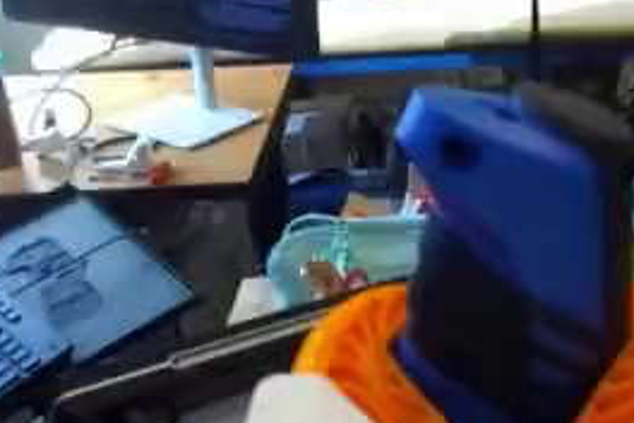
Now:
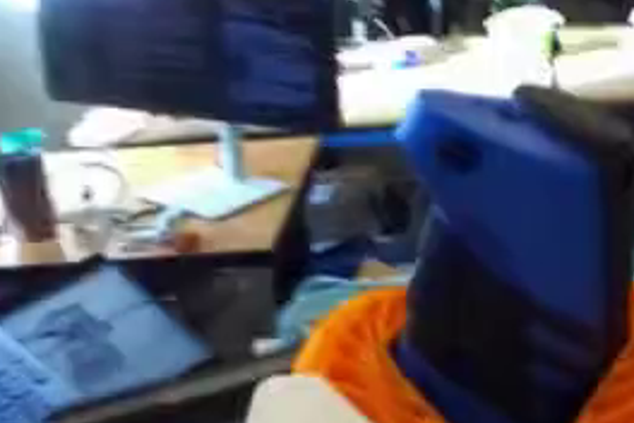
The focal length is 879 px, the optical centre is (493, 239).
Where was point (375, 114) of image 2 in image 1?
[353, 42]
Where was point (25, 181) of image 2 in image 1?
out of view
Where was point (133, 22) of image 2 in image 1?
out of view
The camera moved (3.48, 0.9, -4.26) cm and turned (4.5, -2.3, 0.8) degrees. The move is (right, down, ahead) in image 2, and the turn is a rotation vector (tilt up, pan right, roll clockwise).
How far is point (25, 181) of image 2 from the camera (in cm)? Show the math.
Same point in image 1: out of view, so can't triangulate
Estimated depth ≈ 161.6 cm
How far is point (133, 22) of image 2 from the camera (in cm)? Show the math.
Same point in image 1: out of view, so can't triangulate
Estimated depth ≈ 162.7 cm
